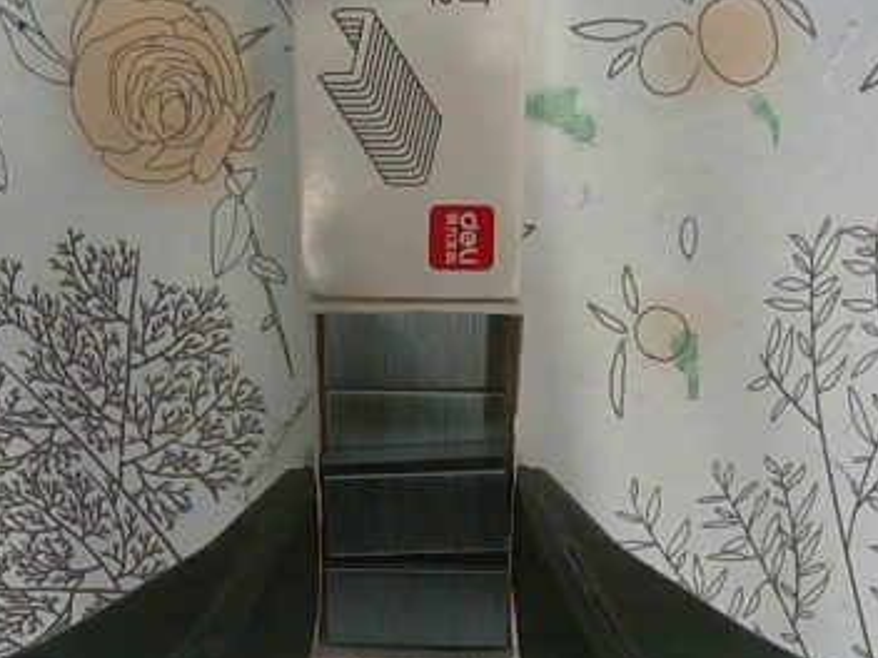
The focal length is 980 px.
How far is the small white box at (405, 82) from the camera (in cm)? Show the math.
Real size ≈ 2.9 cm
Opposite edges: (295, 82), (525, 82)
Apparent size = 525 - 295 = 230 px
Distance = focal length · real size / apparent size = 980 · 2.9 / 230 = 12.4 cm
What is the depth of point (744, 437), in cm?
14.9
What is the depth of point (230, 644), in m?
0.081
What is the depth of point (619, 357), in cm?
14.7
